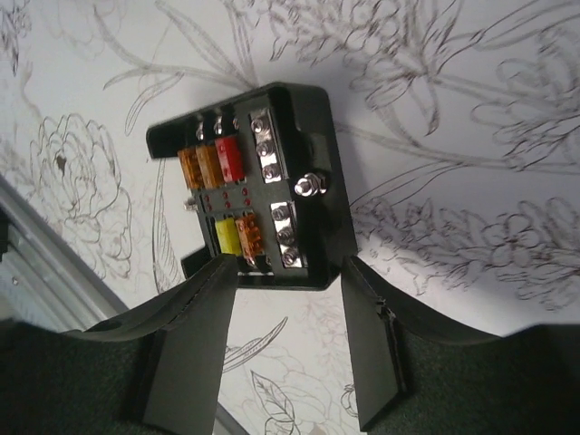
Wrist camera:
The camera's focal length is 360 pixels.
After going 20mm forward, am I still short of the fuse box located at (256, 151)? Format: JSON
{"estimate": true}
